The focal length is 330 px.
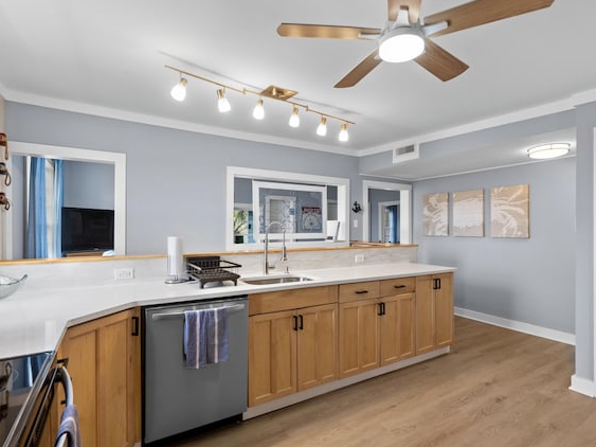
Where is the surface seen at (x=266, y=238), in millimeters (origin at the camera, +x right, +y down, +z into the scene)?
(-278, 135, 2947)

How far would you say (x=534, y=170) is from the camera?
4.17m

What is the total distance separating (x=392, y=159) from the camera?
176 inches

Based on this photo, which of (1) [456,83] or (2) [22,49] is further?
(1) [456,83]

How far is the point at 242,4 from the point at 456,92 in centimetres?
192

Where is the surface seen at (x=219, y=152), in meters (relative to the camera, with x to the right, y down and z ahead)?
(-0.90, -0.83, 3.88)

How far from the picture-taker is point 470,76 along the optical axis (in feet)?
8.06

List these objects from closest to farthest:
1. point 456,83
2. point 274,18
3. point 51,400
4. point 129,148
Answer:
point 51,400
point 274,18
point 456,83
point 129,148

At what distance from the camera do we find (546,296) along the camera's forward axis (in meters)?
4.05

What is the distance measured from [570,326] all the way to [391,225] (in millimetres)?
4507

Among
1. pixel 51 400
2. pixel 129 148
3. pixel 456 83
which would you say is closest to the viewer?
pixel 51 400

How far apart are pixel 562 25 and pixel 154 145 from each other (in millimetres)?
3431

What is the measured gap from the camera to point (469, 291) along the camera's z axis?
493 cm

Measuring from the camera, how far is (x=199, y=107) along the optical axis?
126 inches

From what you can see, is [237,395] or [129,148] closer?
[237,395]

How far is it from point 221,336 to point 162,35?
6.11 ft

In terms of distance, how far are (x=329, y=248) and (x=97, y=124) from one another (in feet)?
8.37

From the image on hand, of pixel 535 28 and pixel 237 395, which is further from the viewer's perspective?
pixel 237 395

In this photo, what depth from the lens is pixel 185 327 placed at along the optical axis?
2.05 meters

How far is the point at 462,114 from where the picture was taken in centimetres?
328

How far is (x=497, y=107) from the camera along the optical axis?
3.04 meters

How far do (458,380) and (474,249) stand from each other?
8.18 ft

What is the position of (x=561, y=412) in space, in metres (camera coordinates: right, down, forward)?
(1.93, 1.38, 2.39)
